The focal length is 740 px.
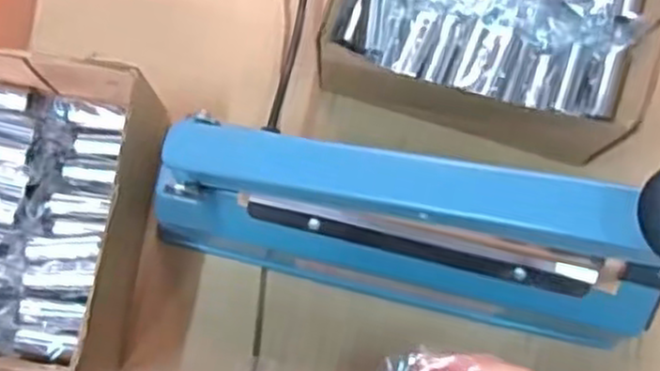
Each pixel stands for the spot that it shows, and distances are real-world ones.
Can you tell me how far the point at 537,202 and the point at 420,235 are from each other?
0.225 ft

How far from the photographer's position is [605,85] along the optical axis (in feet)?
1.54

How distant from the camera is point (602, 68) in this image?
18.43 inches

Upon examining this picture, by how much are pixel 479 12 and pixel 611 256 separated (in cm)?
17.6

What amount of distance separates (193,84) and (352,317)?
0.648 feet

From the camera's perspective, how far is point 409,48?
0.47 meters

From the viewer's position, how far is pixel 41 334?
44.7 cm

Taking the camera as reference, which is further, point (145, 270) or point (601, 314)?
point (145, 270)

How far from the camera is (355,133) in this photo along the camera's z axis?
1.705 feet

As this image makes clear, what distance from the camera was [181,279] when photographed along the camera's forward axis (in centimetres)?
49.4

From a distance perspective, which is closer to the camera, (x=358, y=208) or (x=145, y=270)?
(x=358, y=208)

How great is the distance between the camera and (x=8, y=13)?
54.5cm

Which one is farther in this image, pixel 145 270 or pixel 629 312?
pixel 145 270

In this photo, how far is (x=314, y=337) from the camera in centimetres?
48.6

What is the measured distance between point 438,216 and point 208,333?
0.570 ft

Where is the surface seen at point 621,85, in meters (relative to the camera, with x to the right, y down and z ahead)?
(0.181, -0.063, 0.468)

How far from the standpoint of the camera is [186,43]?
527 mm

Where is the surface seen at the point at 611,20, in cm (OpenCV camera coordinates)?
(17.8, -10.5, 47.3)

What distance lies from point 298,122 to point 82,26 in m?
0.17

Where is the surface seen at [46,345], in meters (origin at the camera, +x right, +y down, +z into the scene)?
(-0.174, 0.098, 0.445)

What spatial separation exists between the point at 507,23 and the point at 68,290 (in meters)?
0.33
